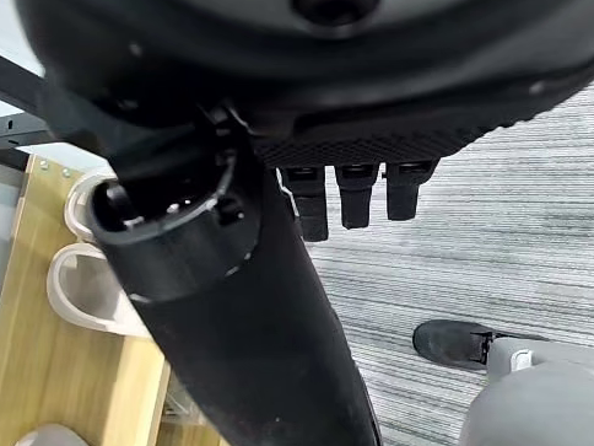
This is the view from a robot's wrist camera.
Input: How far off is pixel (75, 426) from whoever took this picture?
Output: ~18.4 inches
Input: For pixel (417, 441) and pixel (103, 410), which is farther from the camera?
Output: pixel (417, 441)
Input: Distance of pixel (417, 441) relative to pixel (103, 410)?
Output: ~17.4 inches
